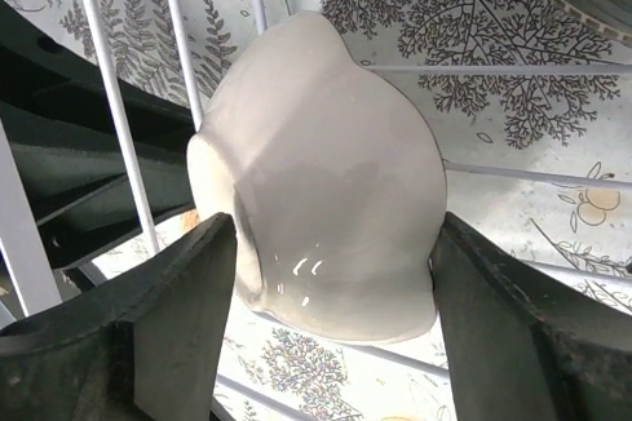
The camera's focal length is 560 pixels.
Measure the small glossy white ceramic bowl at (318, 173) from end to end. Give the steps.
Real size ≈ 8.7 cm
Endpoints: (253, 40), (394, 341)
Size in the image = √((394 - 253)² + (341 - 40)²) = 332 px
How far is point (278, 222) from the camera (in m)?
0.131
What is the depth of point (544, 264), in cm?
19.4
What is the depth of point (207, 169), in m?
0.150
